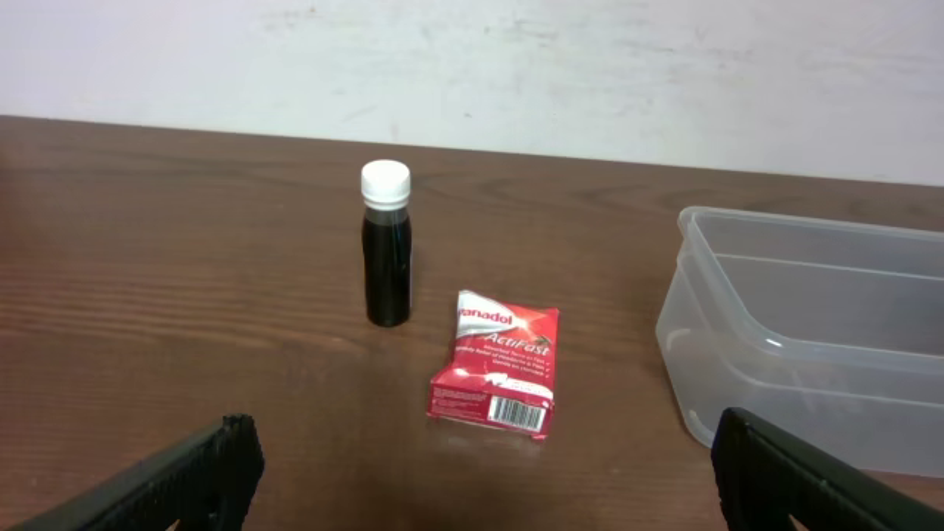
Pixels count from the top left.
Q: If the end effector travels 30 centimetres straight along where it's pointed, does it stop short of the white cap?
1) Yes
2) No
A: 2) No
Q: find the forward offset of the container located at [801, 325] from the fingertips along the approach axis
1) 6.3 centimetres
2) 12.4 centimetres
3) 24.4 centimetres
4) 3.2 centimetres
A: 3) 24.4 centimetres
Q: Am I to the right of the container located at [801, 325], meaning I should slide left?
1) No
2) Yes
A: 1) No
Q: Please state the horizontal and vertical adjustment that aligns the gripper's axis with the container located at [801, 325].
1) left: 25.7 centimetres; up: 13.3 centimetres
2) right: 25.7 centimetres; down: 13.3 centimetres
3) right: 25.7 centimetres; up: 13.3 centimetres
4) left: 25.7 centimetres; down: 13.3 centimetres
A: 2) right: 25.7 centimetres; down: 13.3 centimetres
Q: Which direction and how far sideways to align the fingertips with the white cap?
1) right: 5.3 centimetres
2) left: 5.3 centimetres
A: 2) left: 5.3 centimetres
